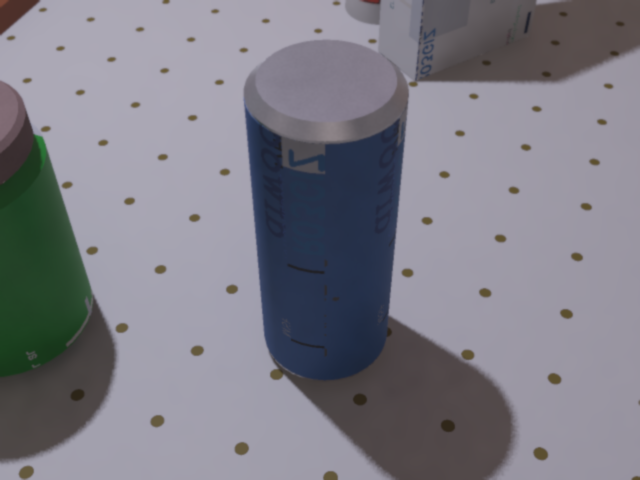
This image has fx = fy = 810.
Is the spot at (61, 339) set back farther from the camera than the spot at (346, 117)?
yes
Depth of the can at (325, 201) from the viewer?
25.8 cm
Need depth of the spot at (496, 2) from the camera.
48.0 cm
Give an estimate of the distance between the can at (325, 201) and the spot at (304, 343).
7.8 cm
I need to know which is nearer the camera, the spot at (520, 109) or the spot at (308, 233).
the spot at (308, 233)
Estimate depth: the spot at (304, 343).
31.5 cm
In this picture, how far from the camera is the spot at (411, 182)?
42.2 cm
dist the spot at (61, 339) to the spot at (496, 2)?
31.5 cm
